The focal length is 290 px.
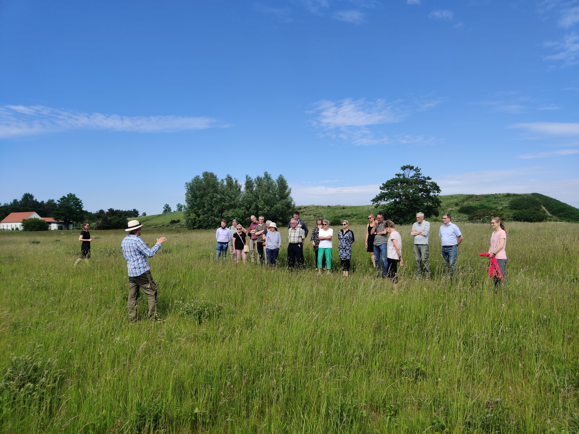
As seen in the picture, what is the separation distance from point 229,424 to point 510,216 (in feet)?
180

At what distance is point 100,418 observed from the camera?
262 centimetres

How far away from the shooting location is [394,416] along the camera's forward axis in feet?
9.13

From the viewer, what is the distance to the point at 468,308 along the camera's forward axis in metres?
5.32

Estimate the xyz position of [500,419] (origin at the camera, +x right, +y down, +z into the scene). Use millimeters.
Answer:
(1916, 1838, 2670)

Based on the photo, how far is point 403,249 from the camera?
12.8m

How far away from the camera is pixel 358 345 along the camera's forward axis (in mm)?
4004

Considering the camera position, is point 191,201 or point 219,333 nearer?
point 219,333

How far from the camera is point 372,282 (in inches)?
257

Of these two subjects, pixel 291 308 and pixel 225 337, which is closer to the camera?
pixel 225 337

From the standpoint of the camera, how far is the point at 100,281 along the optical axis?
7508 millimetres

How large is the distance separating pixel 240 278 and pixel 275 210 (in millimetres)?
48040

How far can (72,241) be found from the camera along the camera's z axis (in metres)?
27.5

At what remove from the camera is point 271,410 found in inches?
108

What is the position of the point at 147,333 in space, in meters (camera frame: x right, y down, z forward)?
(-2.18, 1.78, 4.49)

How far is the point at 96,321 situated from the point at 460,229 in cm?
2036

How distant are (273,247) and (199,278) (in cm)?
310

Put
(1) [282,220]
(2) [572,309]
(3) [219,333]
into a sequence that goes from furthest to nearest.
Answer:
(1) [282,220] > (2) [572,309] > (3) [219,333]

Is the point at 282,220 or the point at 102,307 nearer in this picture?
the point at 102,307

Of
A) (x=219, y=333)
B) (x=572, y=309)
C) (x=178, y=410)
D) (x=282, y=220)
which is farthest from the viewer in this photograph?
(x=282, y=220)

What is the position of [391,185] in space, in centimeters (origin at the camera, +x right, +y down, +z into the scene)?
(1693, -514, 4866)

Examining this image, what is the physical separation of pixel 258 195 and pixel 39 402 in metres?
53.3

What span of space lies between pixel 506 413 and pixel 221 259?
33.1ft
